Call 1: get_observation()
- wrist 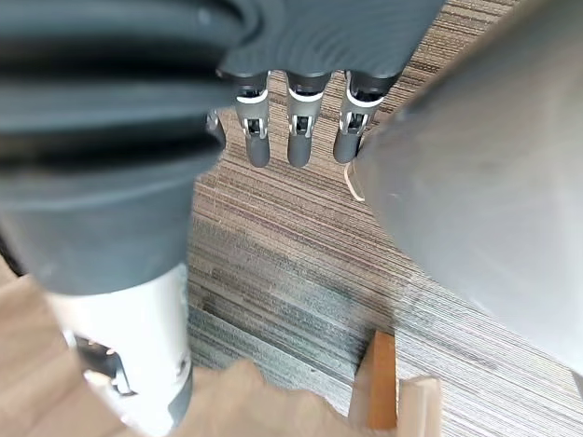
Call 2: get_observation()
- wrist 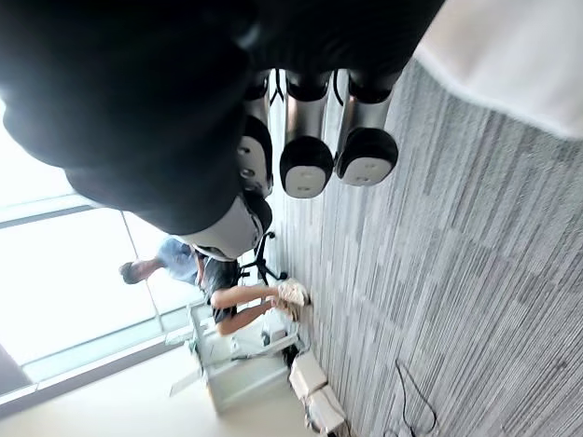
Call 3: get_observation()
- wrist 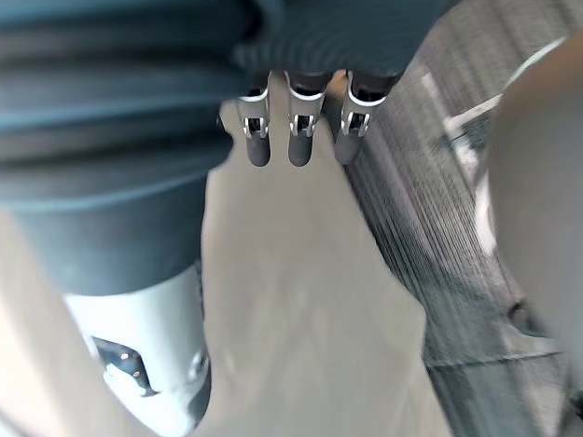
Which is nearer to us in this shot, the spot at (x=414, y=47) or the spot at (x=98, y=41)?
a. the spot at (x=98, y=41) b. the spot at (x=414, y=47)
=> a
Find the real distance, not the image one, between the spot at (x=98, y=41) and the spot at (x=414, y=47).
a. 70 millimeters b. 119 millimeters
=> a
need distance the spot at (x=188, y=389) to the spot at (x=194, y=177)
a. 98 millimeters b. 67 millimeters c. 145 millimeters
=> b
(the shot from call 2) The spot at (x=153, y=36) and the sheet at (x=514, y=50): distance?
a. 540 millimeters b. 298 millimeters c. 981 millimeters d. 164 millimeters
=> b
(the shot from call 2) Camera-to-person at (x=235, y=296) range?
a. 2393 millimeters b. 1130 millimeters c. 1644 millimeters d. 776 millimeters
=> c
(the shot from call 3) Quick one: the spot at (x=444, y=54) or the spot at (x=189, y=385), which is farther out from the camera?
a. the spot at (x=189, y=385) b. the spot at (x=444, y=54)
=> b
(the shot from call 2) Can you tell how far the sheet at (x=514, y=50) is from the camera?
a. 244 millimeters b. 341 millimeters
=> a
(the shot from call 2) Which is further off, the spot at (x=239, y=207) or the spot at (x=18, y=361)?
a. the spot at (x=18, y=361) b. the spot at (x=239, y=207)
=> a
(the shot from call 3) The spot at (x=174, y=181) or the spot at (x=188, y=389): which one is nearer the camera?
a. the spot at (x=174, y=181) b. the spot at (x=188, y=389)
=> a
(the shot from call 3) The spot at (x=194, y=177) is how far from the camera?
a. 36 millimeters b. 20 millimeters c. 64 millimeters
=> c
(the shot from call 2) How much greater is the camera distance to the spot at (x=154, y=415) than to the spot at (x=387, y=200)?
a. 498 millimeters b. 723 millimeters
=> b
